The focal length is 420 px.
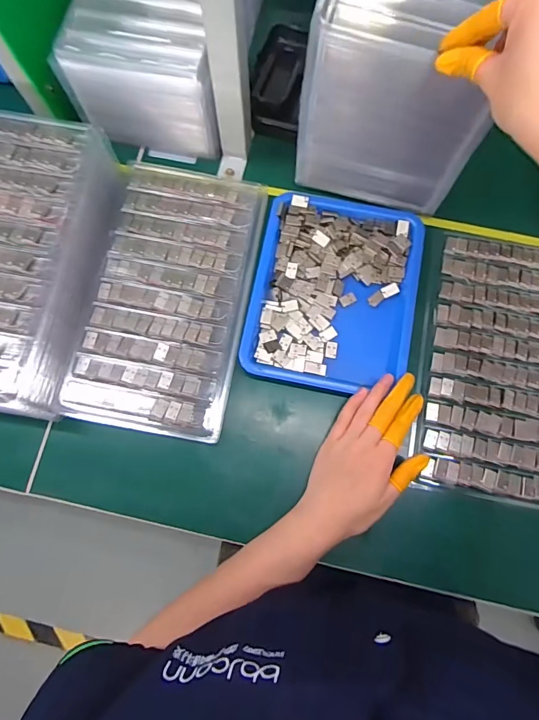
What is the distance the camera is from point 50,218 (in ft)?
1.376

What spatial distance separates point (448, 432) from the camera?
434 mm

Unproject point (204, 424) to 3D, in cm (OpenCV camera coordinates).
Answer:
(-6.5, 6.5, 42.0)

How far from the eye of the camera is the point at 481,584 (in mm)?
427

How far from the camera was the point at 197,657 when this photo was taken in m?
0.277

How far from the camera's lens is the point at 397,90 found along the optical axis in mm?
362

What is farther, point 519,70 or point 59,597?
point 59,597

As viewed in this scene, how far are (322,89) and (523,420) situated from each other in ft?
1.249

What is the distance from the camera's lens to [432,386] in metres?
0.446

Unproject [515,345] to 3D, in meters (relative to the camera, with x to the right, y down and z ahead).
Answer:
(0.267, -0.015, 0.454)

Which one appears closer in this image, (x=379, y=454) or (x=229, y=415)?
(x=379, y=454)

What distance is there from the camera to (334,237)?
47.4 cm

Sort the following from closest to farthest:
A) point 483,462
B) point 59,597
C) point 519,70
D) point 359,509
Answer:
point 519,70 → point 359,509 → point 483,462 → point 59,597

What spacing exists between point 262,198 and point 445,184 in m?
0.199

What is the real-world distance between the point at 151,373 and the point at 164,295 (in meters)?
0.086

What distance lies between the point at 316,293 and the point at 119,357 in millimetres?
224

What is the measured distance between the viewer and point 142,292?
45.2 centimetres

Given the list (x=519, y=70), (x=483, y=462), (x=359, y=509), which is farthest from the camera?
(x=483, y=462)

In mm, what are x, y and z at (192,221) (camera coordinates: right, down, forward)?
(-87, -157, 475)

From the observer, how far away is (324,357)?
17.84 inches

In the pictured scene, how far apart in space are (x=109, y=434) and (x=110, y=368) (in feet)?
0.242

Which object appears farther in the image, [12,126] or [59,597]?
[59,597]

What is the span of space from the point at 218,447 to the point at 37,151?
0.357 meters
